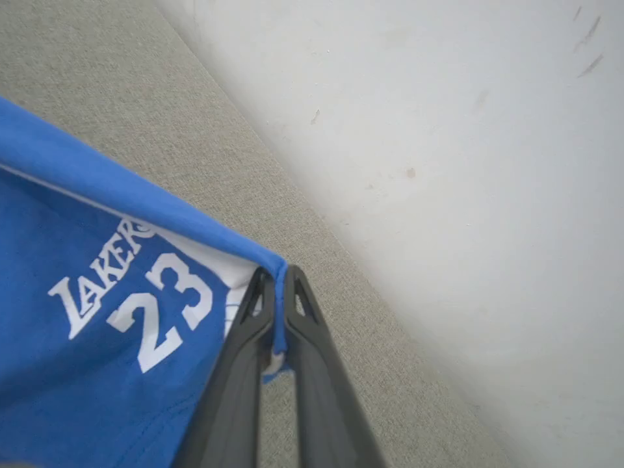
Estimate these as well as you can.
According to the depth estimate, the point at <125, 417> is 0.140 m from the camera.
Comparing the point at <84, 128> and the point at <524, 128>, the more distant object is the point at <524, 128>.
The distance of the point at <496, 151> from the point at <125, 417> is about 0.311 m.
